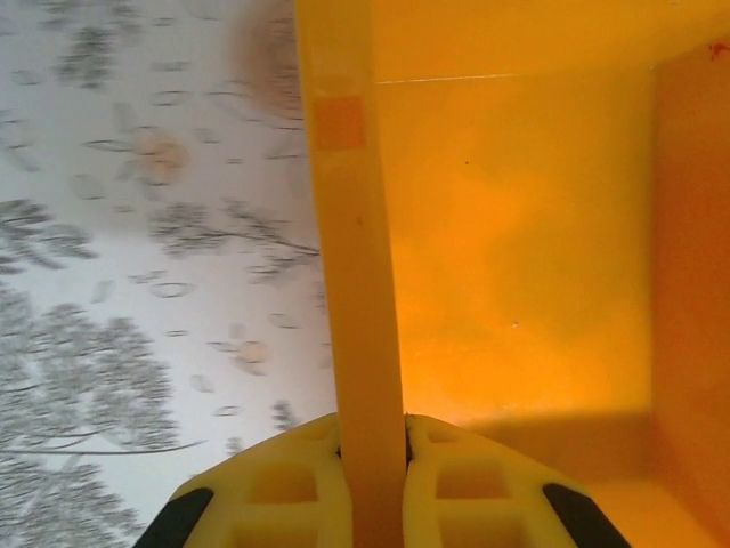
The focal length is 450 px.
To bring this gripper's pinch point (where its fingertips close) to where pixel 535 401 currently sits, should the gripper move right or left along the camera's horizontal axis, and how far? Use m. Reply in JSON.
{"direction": "right", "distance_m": 0.057}

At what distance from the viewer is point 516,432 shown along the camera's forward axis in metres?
0.16

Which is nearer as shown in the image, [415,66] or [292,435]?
[292,435]

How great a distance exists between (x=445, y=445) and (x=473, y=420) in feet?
0.28

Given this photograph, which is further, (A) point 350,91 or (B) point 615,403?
(B) point 615,403

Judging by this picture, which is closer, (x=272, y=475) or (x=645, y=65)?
(x=272, y=475)

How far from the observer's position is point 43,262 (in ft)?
0.44

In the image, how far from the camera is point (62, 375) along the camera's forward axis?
13.9 centimetres

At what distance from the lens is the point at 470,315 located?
14.9 centimetres

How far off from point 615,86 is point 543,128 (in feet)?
0.09

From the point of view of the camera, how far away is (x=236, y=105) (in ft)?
0.44

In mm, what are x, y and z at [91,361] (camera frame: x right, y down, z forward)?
(-88, 27, 139)

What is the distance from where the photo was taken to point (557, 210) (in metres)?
0.15

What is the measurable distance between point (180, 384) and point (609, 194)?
0.15 metres

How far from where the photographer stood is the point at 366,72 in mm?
60

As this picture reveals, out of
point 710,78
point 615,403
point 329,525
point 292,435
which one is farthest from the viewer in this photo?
point 615,403

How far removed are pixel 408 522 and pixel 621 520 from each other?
0.441 ft

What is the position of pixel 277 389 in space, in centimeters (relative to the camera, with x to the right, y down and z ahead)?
(-3.0, 3.8, 14.6)

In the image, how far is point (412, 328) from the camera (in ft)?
0.48

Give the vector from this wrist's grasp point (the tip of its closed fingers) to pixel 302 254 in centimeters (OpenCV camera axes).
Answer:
(-2.3, -4.1, 4.7)

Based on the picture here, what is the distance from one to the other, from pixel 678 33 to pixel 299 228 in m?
0.12

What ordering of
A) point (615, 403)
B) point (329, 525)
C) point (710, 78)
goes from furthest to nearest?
point (615, 403) > point (710, 78) > point (329, 525)

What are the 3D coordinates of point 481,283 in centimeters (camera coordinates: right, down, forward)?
(3.7, 0.3, 14.8)

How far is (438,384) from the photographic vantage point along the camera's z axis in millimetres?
151

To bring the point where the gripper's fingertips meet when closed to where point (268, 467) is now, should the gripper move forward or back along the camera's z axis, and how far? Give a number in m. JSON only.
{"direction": "back", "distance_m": 0.023}

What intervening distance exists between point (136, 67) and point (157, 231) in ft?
0.16

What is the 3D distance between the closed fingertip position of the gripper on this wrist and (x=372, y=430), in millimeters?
27
